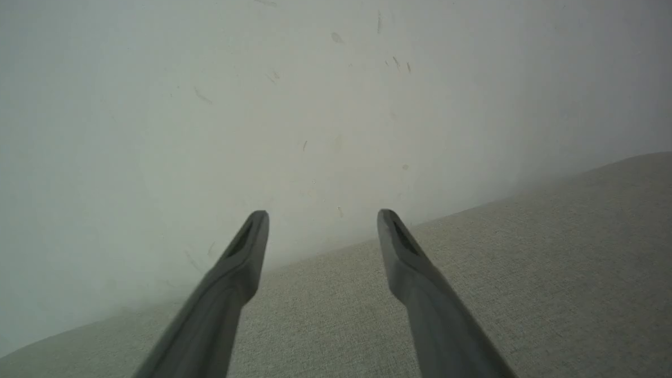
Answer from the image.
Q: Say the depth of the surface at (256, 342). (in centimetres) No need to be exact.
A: Depth: 24 cm.
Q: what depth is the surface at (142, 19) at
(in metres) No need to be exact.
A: The depth is 0.32 m.
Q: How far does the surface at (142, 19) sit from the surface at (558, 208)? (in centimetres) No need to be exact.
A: 54 cm or so.
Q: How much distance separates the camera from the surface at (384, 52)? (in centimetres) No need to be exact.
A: 39 cm, roughly.
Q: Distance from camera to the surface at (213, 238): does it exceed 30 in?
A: no
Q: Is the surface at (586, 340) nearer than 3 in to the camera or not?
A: no
